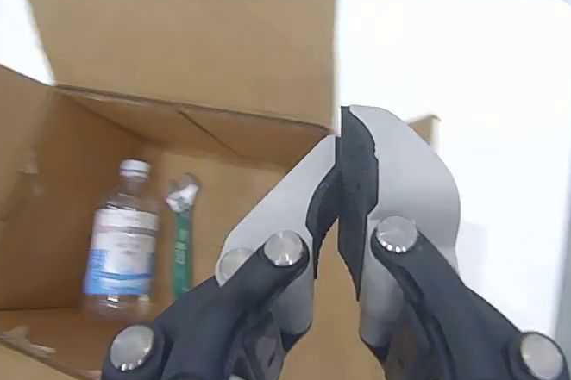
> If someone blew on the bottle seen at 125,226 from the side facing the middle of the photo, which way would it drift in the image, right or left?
Left
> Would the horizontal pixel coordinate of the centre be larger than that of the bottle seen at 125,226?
Yes
